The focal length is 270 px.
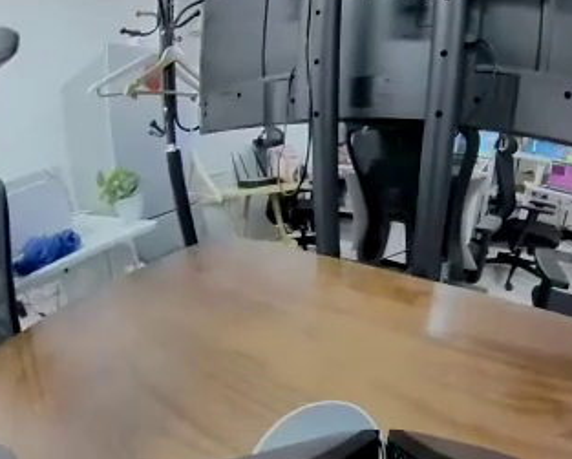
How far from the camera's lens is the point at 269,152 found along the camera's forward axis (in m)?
2.263

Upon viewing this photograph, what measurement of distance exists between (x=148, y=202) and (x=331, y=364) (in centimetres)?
140.5

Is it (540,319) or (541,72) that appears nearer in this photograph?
(540,319)

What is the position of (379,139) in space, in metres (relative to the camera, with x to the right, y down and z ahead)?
(0.343, -0.365, 1.062)

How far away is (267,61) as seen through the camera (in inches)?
27.29

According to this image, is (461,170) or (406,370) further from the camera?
(461,170)

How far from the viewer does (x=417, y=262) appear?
441 millimetres

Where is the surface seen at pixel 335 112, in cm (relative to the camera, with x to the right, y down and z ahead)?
(7.6, -20.7, 48.9)

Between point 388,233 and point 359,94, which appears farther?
point 388,233

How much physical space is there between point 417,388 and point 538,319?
0.230 meters

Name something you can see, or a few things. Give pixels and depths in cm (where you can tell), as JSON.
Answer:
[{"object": "cup", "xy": [302, 432]}, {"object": "wooden worktop", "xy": [355, 330], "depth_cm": 31.0}]

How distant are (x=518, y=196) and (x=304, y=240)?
6.676 feet

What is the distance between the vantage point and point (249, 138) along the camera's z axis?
2275 millimetres

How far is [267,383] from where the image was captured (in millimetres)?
253

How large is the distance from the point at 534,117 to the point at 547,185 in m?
2.501

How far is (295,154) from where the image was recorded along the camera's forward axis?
212.6cm

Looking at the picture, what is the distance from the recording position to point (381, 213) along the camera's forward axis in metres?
1.108

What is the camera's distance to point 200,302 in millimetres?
435
